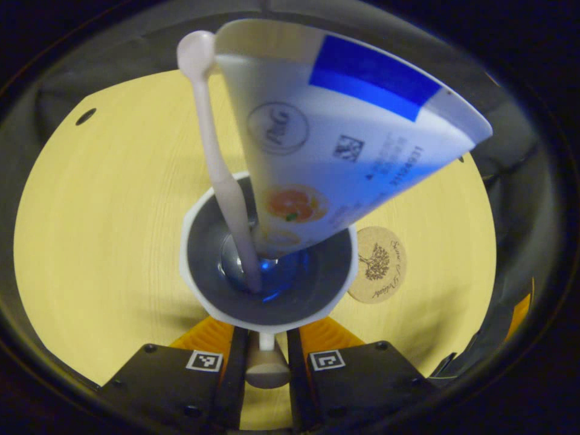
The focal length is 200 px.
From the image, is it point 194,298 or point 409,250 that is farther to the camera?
point 409,250

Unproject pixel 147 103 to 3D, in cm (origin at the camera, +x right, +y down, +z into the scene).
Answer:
(-21.4, -20.9, 18.8)

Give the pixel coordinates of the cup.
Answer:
(267, 302)

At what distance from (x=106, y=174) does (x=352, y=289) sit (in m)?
0.32

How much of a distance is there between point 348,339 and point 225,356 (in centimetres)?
6.6

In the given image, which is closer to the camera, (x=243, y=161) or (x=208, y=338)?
(x=208, y=338)

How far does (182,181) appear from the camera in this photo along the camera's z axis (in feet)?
0.56

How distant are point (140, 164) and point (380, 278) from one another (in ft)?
1.02

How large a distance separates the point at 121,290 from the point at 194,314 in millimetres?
81

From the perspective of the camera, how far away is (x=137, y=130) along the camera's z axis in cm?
17.3

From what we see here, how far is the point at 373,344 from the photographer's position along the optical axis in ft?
0.23

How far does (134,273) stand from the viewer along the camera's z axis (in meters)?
0.13

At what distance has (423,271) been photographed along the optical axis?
0.21 m

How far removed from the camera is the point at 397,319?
185mm

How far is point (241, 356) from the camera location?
0.07 m

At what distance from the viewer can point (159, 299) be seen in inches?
5.17

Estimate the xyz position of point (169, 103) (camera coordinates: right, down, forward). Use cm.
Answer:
(-17.0, -19.8, 19.7)

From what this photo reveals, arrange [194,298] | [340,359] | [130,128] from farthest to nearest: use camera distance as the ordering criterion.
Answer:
[130,128], [194,298], [340,359]
